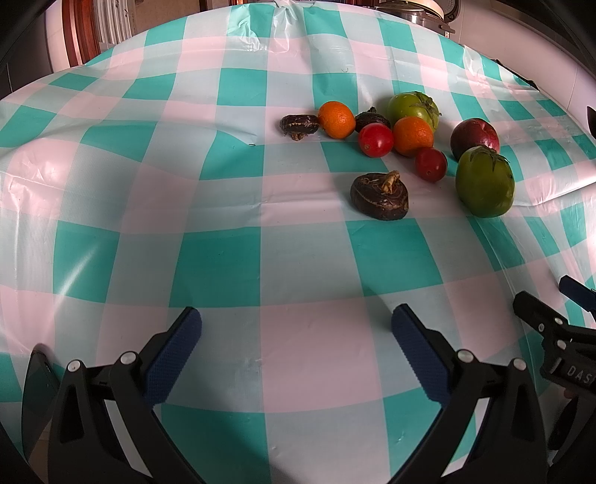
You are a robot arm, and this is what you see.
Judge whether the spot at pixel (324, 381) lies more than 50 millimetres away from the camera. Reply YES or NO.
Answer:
YES
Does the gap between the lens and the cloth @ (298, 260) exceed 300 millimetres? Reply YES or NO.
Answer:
NO
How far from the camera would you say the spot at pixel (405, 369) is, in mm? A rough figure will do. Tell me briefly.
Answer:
98 millimetres or so.
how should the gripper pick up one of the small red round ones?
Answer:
gently, with a light squeeze so it doesn't get crushed
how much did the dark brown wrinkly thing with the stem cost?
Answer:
can't tell the price from a photo
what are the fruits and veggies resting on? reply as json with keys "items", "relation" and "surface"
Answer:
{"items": "fruits and veggies", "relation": "on", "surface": "checkered tablecloth"}
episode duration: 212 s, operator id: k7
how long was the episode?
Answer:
212 s
